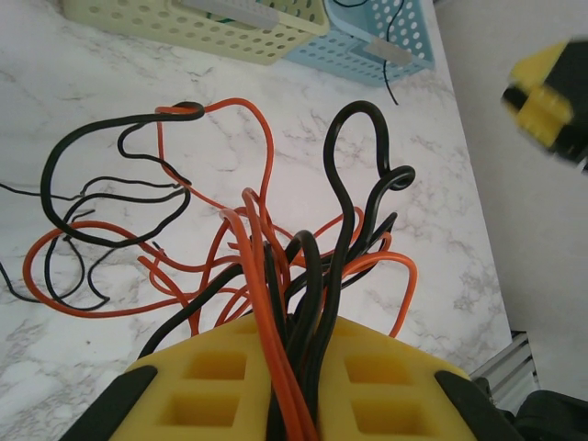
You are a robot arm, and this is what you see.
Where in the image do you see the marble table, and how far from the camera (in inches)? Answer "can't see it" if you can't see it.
x=441, y=211, 22 in
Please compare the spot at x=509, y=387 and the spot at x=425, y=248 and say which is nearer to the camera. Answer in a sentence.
Of the spot at x=509, y=387 and the spot at x=425, y=248, the lower depth value goes to the spot at x=425, y=248.
